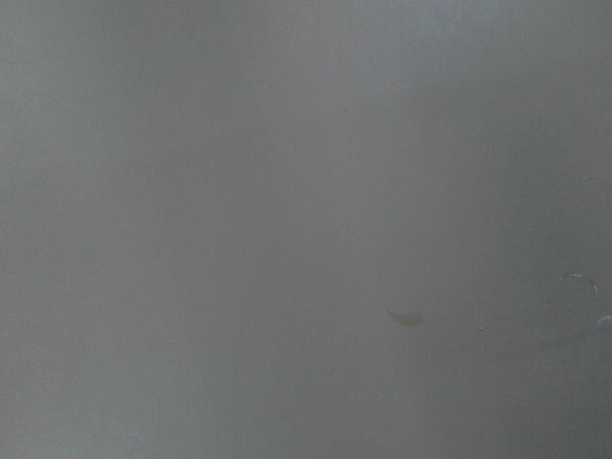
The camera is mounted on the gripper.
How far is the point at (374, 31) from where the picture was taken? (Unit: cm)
39
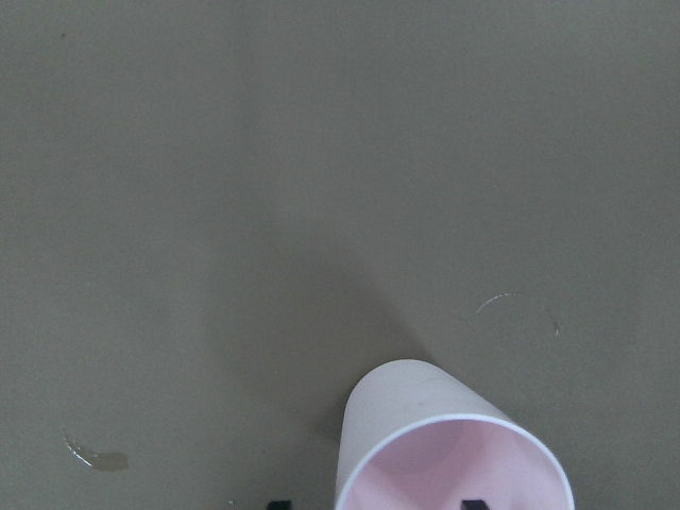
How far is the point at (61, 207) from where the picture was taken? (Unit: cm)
21
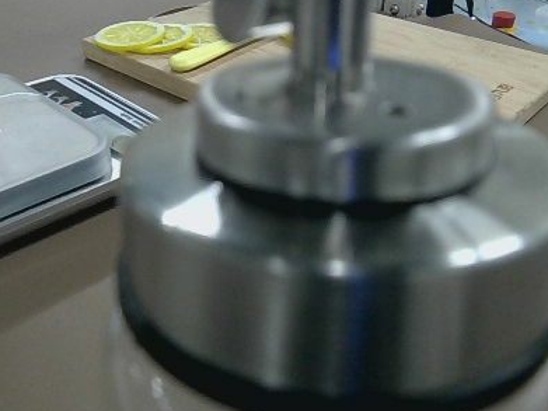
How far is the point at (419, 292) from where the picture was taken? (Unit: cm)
22
